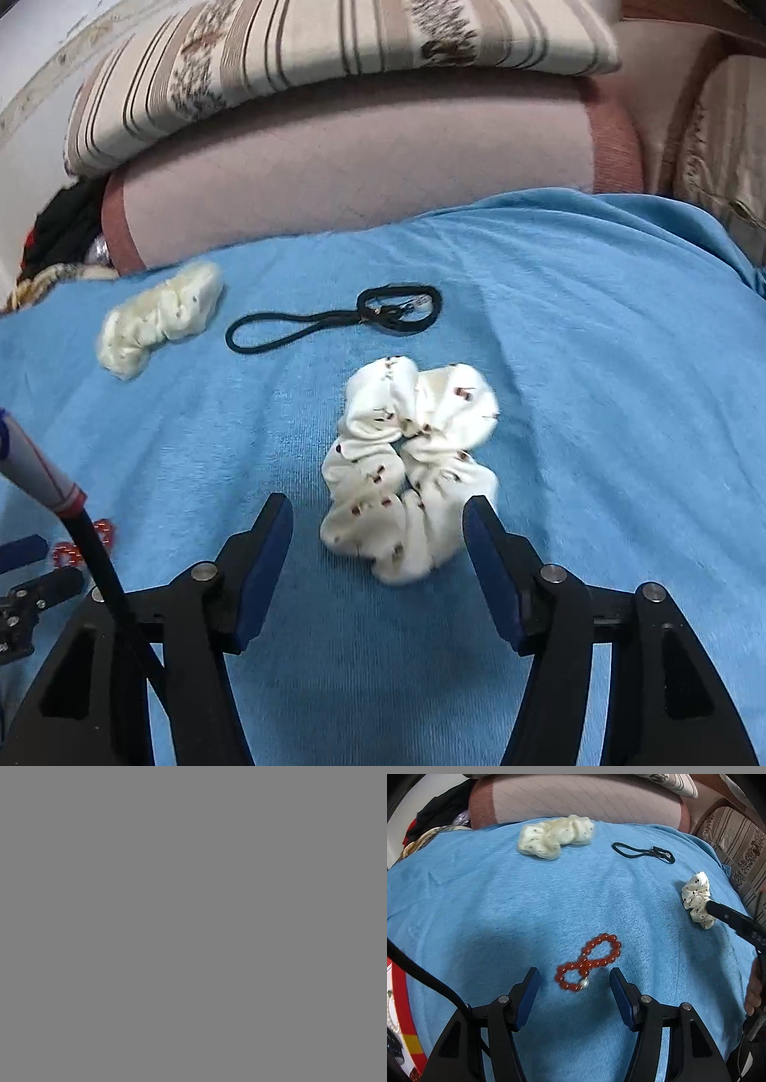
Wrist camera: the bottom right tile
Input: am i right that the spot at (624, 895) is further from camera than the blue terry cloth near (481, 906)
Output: Yep.
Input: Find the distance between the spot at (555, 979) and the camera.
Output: Looks like 0.119 metres.
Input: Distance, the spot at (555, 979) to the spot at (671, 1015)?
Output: Around 0.094 metres.
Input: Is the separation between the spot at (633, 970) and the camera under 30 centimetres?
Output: Yep.
